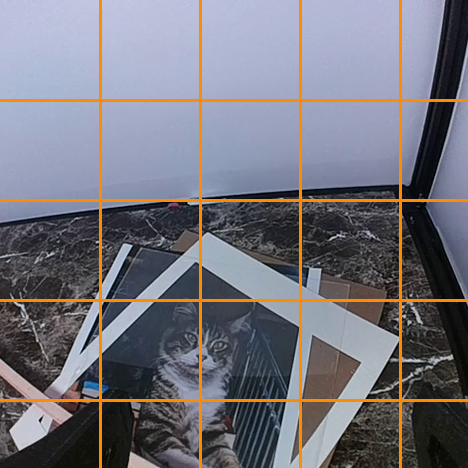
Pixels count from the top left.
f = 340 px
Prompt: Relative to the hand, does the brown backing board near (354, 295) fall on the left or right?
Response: right

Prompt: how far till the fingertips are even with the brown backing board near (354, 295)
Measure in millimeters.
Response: 276 millimetres

